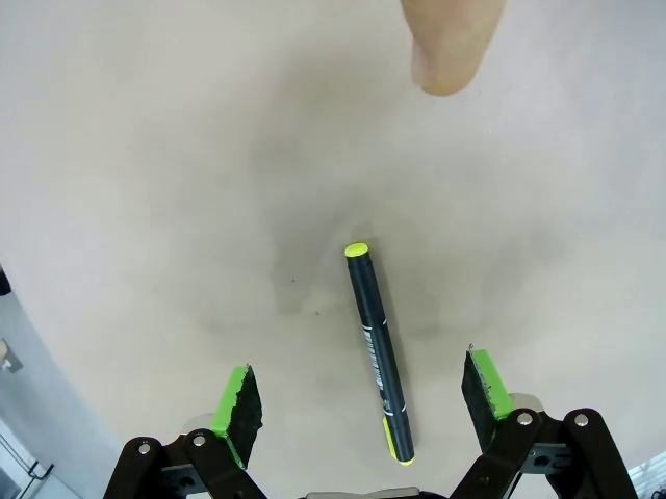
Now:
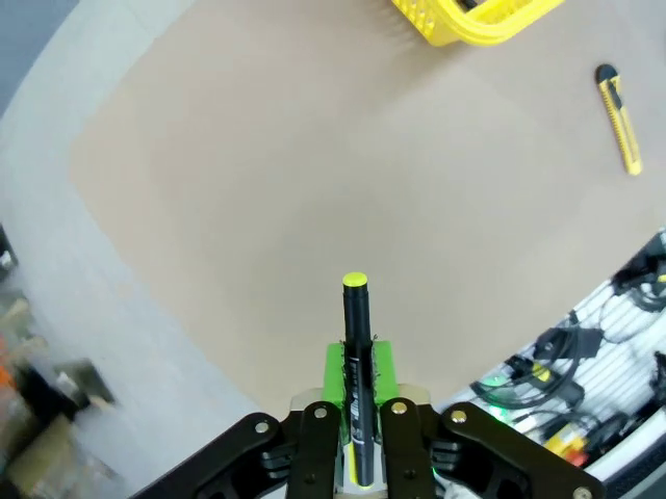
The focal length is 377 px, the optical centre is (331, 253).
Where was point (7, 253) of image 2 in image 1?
out of view
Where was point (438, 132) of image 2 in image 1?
out of view
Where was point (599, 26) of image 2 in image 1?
out of view
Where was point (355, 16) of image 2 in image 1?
out of view
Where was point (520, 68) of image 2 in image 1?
out of view
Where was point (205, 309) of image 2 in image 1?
[39, 258]
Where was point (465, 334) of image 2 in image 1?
hidden
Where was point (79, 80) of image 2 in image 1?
out of view
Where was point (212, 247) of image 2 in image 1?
[65, 126]
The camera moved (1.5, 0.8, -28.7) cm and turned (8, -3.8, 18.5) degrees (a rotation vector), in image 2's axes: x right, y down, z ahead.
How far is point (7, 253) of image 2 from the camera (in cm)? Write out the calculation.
Same point in image 1: out of view, so can't triangulate
Estimated depth ≈ 151.1 cm
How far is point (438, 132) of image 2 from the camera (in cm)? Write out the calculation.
Same point in image 1: out of view, so can't triangulate
Estimated depth ≈ 38.3 cm
